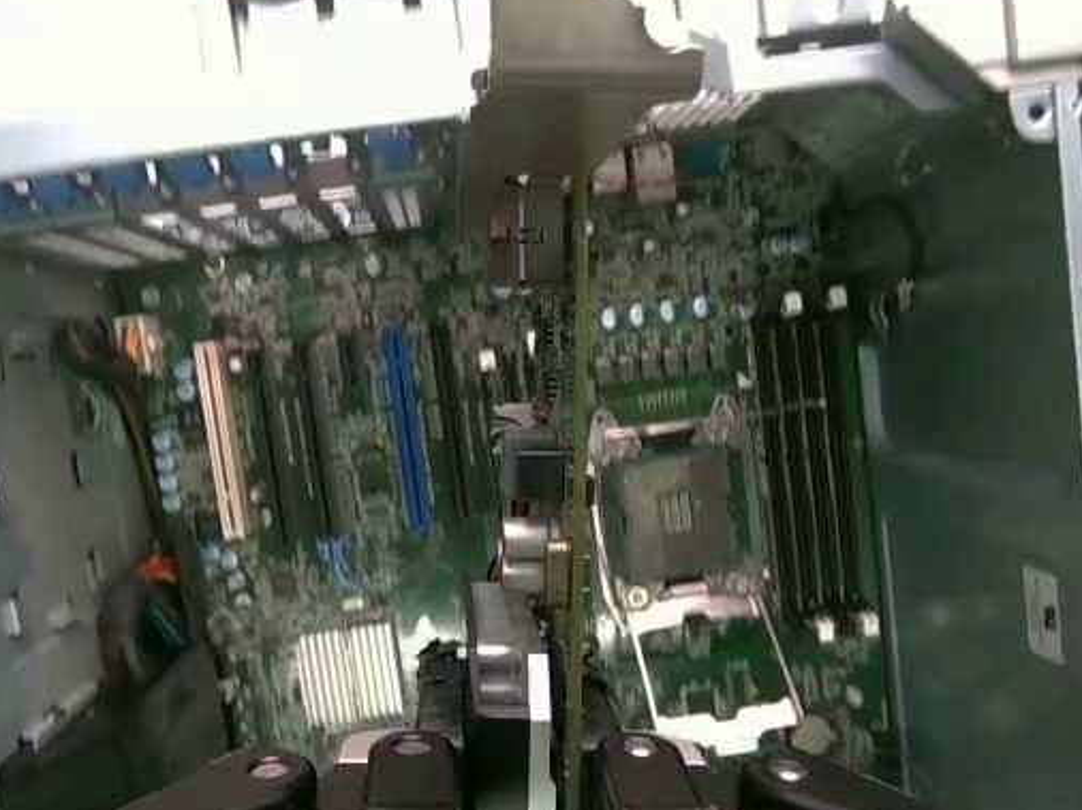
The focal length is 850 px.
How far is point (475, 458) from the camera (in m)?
0.38
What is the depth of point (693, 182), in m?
0.37
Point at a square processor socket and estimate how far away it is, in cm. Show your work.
Position in the image: (676, 494)
Edge pixels: (673, 454), (684, 579)
Span in the image = √((684 − 673)² + (579 − 454)²) = 125 px
True span ≈ 5.8 cm
Distance = focal length × true span / span in the image = 850 × 5.8 / 125 = 39.4 cm
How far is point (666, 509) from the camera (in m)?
0.38
